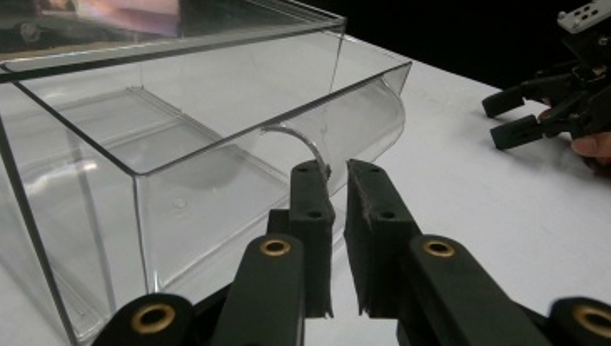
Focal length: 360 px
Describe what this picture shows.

A black two-finger gripper is reaching toward a clear plastic container on a white surface, with another black gripper and part of a hand at the right.

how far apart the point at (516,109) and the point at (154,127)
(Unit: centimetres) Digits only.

42.1

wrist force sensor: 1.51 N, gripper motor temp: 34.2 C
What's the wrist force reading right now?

1.51 N

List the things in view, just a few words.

clear plastic container, two black grippers, part of a hand, white surface

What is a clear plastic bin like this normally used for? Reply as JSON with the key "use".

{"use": "storing items while keeping them visible"}

